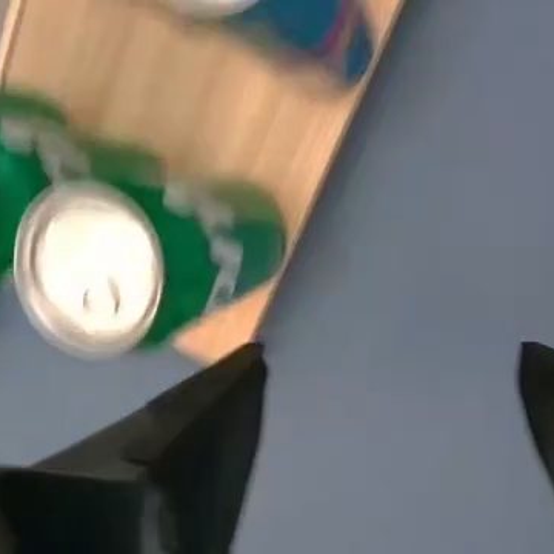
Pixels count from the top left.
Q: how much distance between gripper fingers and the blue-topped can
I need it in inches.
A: 4.5 in
